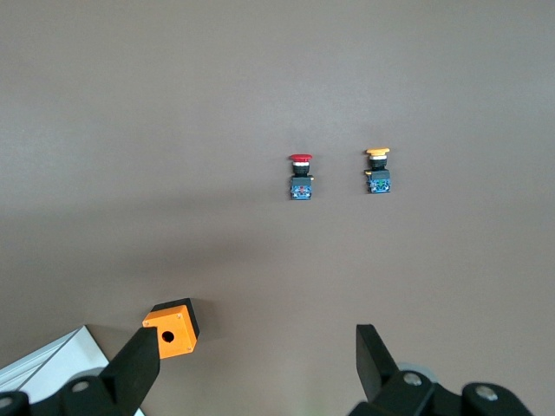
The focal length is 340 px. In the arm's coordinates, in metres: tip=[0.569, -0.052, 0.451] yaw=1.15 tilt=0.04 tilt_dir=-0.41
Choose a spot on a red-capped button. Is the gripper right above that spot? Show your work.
Red-capped button: pixel (297, 158)
Going straight down, the gripper lands at: (271, 203)
Offset right in the picture: about 0.048 m
Offset up in the picture: about 0.082 m
Picture right, in the arm's axes = (cos(yaw), sin(yaw)) = (cos(1.15), sin(1.15)) = (0.408, 0.913)
Picture up, in the arm's axes = (-sin(yaw), cos(yaw)) = (-0.913, 0.408)
Move = offset right * picture right + offset up * picture up = 0.048 * (0.408, 0.913) + 0.082 * (-0.913, 0.408) = (-0.055, 0.077) m
New position = tip + move = (0.569, -0.052) + (-0.055, 0.077) = (0.514, 0.025) m
Length of the move = sqrt((-0.055)^2 + 0.077^2) = 0.095 m
Lined up (within 0.02 m)? 0.095 >= 0.02, so no
